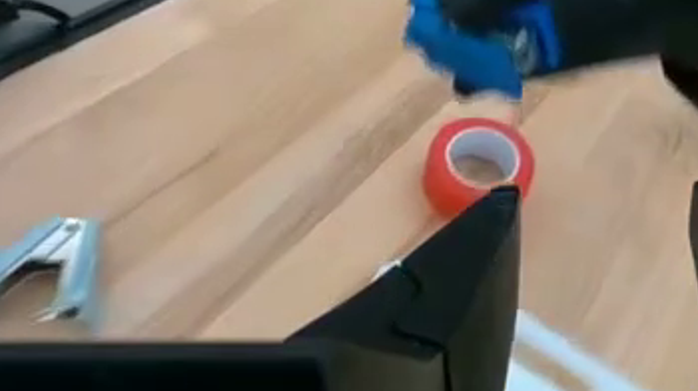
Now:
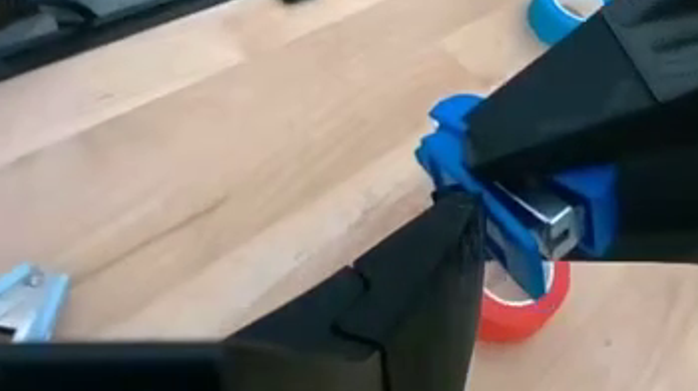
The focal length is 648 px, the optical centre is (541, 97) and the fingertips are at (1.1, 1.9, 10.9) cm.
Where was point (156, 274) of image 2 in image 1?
[173, 214]
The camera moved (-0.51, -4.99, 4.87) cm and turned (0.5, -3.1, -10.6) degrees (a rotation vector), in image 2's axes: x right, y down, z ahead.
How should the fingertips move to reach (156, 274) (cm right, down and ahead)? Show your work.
Same point in image 1: (173, 214)
Lens distortion: small
With the camera's turn undone = (173, 214) rotated by (-0.5, 3.1, 10.6) degrees = (202, 152)
Disparity in y = 152 - 274 = -122 px
Pixels from centre = 152 - 97 = 55 px
Depth = (focal length × move down - pixels from centre × move ahead) / disparity = (648 × (-4.99) - 55 × 4.87) / (-122) = (-3233.52 - 267.85) / (-122) = -3501.37 / (-122) = 28.7 cm
Right of the camera ≈ -17.2 cm
Down from the camera ≈ 7.9 cm
From the fingertips = (right, down, depth) - fingertips = (-17.2, 7.9, 28.7) - (1.1, 1.9, 10.9) = (-18.3, 6.0, 17.8) cm
Between the fingers? no
